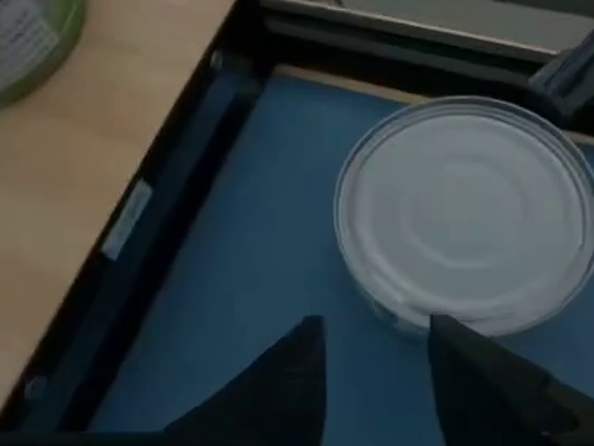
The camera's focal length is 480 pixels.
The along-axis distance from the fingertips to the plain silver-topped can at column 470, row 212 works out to 48mm.
